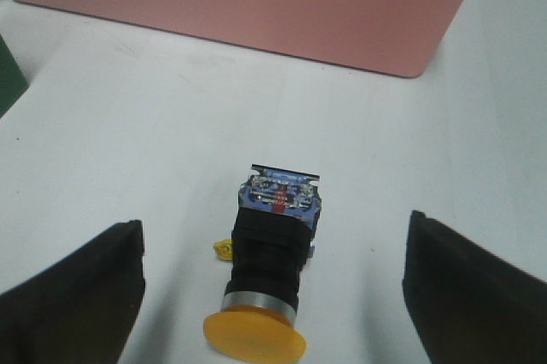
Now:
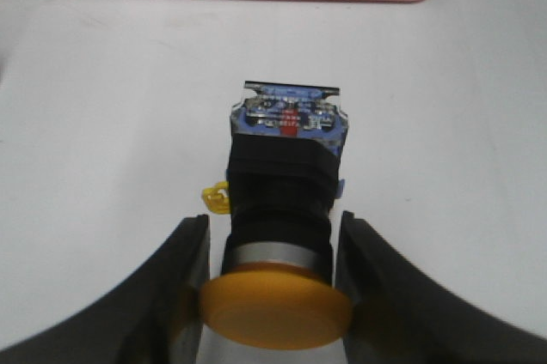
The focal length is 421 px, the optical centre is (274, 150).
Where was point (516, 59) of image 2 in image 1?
[488, 142]
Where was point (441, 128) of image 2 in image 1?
[414, 191]
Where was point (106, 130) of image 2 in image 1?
[119, 145]
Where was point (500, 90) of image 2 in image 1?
[469, 167]
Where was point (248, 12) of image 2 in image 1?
[262, 62]
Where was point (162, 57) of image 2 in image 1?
[179, 89]
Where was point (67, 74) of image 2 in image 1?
[93, 89]
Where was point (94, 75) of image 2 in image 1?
[116, 95]
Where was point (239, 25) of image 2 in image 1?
[252, 72]
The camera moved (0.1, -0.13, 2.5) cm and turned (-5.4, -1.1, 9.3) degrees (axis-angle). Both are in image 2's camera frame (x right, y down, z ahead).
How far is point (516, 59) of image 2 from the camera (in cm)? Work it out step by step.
Match in image 1: (488, 142)
Lens distortion: small
Without the rotation = (488, 142) rotated by (5.4, 1.1, -9.3) degrees = (493, 66)
Parallax in x = 493 − 516 = -23 px
Pixels from centre = 493 − 274 = 219 px
Depth = (focal length × move right − pixels from centre × move ahead) ÷ parallax = (421 × 0.1 − 219 × 2.5) ÷ (-23) = (42.1 − 547.5) ÷ (-23) = -505.4 ÷ (-23) = 22.0 cm
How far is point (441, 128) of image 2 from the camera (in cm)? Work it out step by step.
Match in image 1: (414, 191)
Lens distortion: small
Without the rotation = (414, 191) rotated by (5.4, 1.1, -9.3) degrees = (424, 128)
Parallax in x = 424 − 441 = -17 px
Pixels from centre = 424 − 274 = 150 px
Depth = (focal length × move right − pixels from centre × move ahead) ÷ parallax = (421 × 0.1 − 150 × 2.5) ÷ (-17) = (42.1 − 375) ÷ (-17) = -332.9 ÷ (-17) = 19.6 cm
